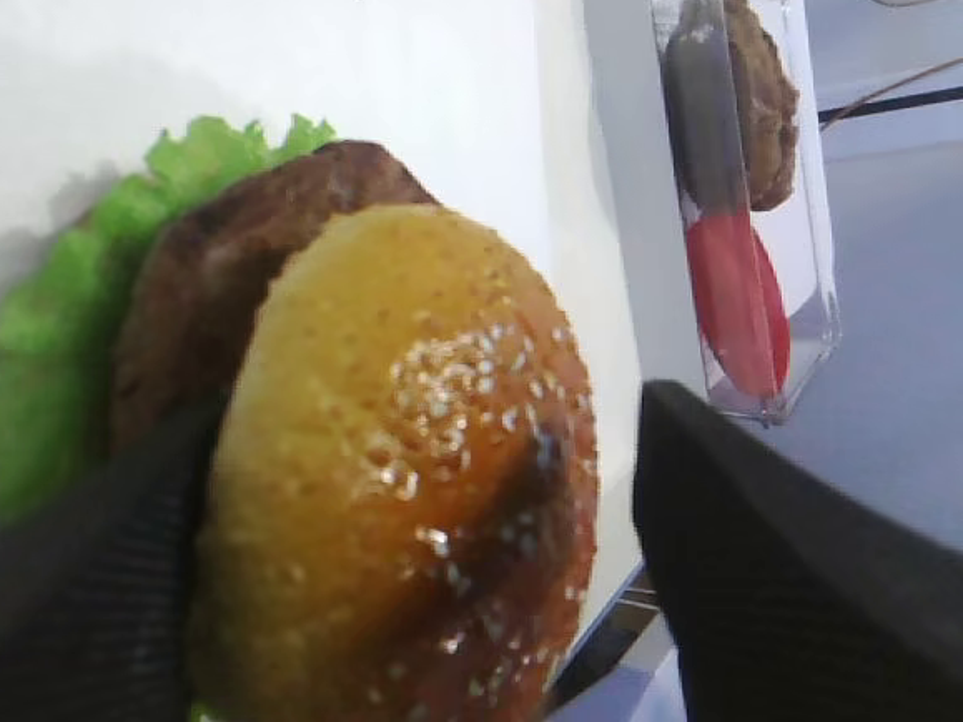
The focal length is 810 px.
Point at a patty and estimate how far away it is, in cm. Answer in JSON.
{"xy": [217, 280], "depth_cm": 12.6}
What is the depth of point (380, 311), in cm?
10.0
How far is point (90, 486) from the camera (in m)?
0.088
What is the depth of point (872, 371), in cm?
154.6
